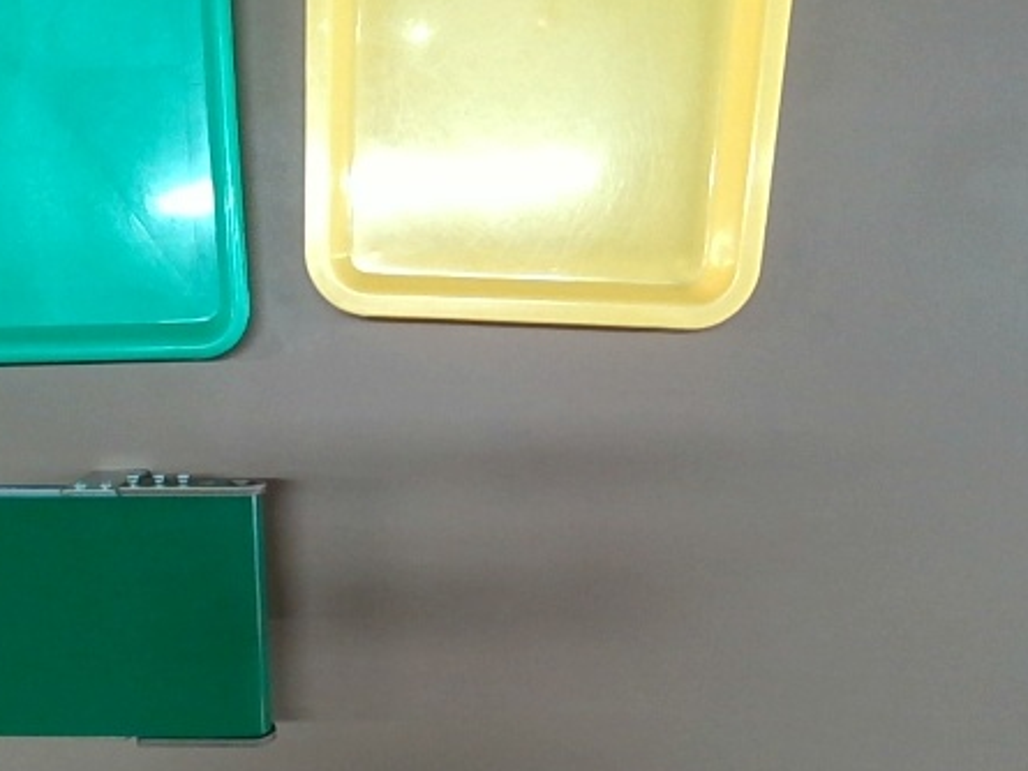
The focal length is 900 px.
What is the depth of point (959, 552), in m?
0.580
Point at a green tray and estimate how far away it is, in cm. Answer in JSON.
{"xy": [17, 107], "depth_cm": 52.6}
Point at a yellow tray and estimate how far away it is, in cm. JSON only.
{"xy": [544, 118], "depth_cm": 52.4}
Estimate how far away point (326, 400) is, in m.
0.562
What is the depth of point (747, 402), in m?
0.560
